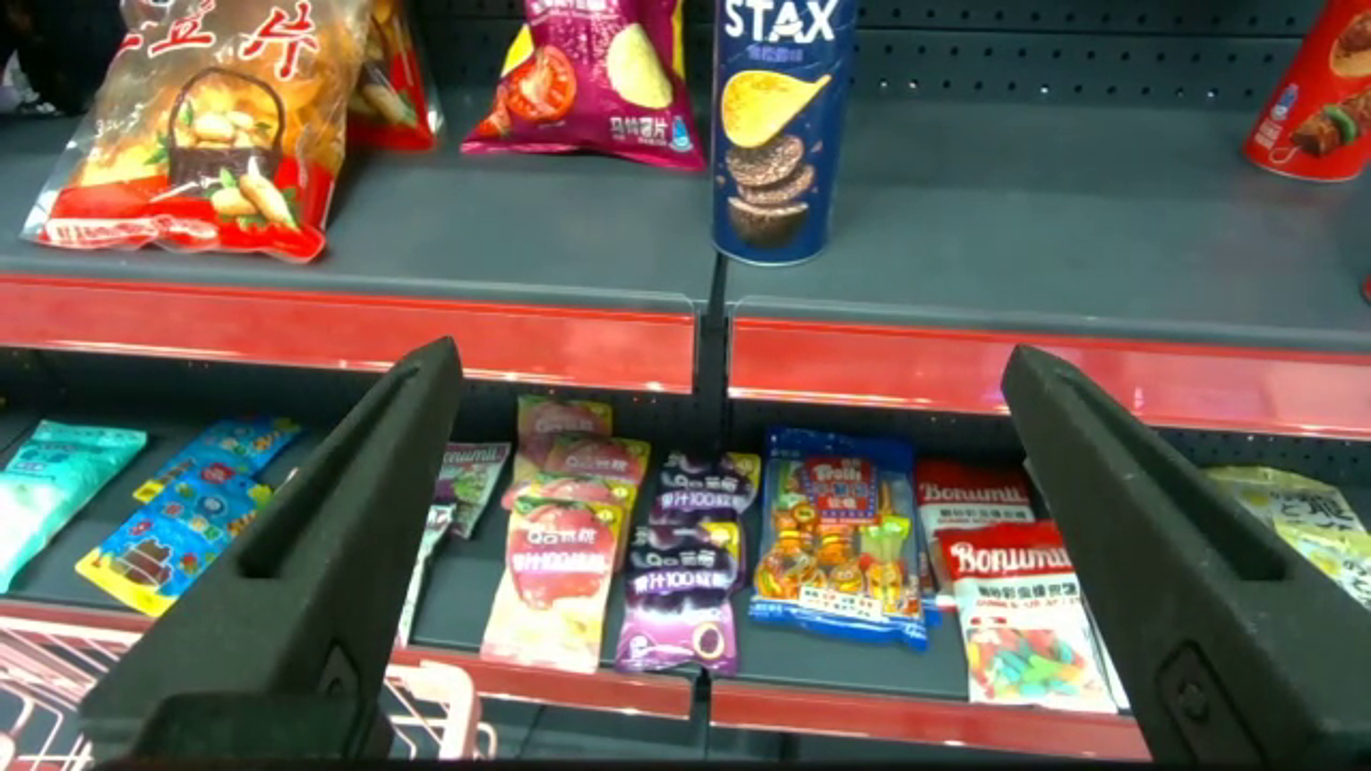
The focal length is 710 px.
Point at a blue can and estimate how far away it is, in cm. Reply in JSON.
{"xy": [782, 39], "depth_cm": 30.8}
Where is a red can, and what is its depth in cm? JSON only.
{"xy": [1307, 142], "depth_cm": 44.9}
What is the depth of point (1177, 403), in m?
0.344
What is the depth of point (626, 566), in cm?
70.2
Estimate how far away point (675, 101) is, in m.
0.467
